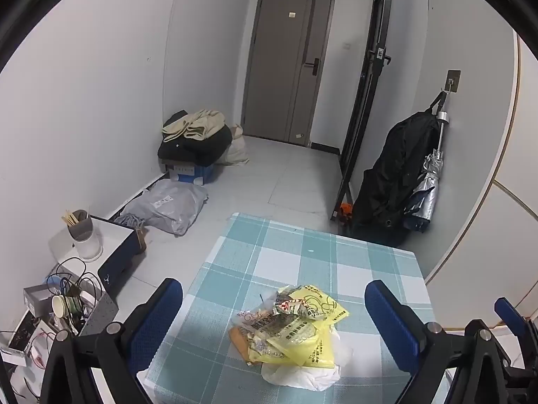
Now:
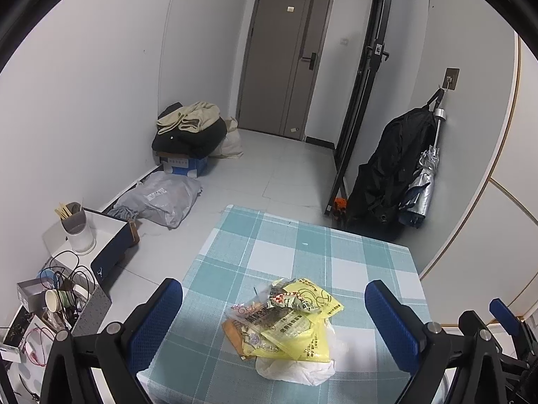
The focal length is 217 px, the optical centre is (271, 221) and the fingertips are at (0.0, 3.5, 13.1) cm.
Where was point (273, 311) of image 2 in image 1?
[279, 317]
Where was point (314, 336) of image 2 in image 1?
[319, 342]
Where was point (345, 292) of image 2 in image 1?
[351, 298]
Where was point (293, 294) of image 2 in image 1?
[298, 301]
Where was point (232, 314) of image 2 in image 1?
[238, 321]
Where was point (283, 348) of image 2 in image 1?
[288, 354]
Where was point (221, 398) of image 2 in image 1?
out of view
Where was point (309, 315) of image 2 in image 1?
[314, 321]
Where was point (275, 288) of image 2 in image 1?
[281, 295]
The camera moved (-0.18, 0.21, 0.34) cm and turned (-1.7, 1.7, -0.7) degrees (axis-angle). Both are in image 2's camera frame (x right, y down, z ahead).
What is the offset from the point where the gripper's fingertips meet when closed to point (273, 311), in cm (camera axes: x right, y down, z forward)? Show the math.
Match in image 1: (279, 317)
Lens distortion: small
With the camera's turn undone = (279, 317) rotated by (1.7, -1.7, 0.7) degrees = (271, 309)
Shift in x = 271 − 273 = -2 px, too small to triangulate
Depth ≈ 22.6 cm
Right of the camera ≈ 0.2 cm
Down from the camera ≈ 9.9 cm
From the fingertips = (right, down, depth) − fingertips = (0.2, 9.9, 22.6) − (0.0, 3.5, 13.1) = (0.2, 6.4, 9.5) cm
Between the fingers? no
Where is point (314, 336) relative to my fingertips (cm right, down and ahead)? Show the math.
Match in image 1: (319, 342)
Lens distortion: too large to triangulate
Depth ≈ 19.5 cm
Right of the camera ≈ 4.3 cm
Down from the camera ≈ 11.7 cm
From the fingertips = (right, down, depth) − fingertips = (4.3, 11.7, 19.5) − (0.0, 3.5, 13.1) = (4.3, 8.2, 6.4) cm
Between the fingers? no
